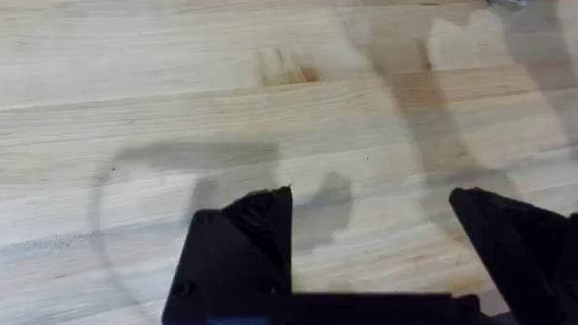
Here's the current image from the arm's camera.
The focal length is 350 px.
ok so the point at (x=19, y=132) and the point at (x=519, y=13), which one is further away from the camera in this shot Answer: point at (x=519, y=13)
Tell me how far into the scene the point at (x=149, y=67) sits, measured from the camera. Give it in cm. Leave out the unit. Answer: 40.0
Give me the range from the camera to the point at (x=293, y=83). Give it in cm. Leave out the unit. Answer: 43.8
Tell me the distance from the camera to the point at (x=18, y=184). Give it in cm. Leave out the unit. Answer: 36.8
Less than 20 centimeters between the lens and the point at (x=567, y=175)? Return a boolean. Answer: False
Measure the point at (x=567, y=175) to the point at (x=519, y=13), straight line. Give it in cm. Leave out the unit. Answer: 25.6
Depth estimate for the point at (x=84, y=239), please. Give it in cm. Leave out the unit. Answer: 38.1
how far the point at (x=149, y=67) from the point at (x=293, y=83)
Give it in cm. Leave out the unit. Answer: 16.7
